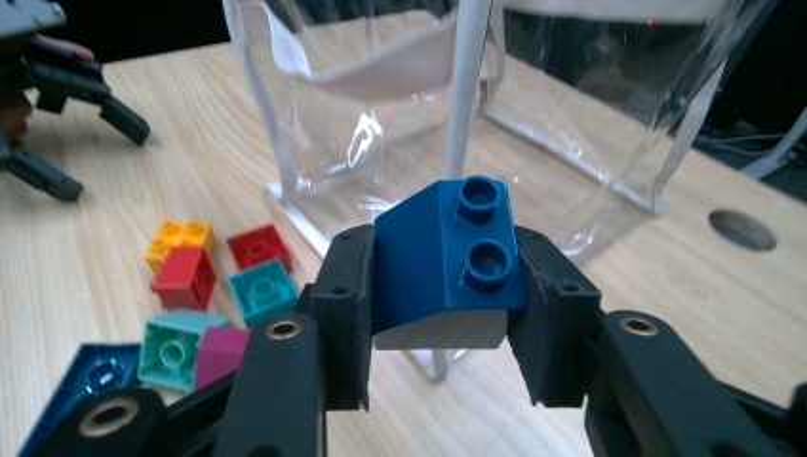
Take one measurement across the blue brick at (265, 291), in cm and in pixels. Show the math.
True span ≈ 3.2 cm
Endpoints: (236, 303), (291, 281)
Span in pixels = √((291 - 236)² + (303 - 281)²) = 59 px
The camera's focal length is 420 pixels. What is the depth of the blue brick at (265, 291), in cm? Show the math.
Distance from the camera = focal length × true span / span in pixels = 420 × 3.2 / 59 = 22.8 cm
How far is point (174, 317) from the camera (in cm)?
21.9
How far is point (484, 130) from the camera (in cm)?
41.4
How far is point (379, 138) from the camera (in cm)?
39.3
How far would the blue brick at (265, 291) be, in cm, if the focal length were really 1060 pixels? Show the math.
Distance from the camera = focal length × true span / span in pixels = 1060 × 3.2 / 59 = 57.5 cm
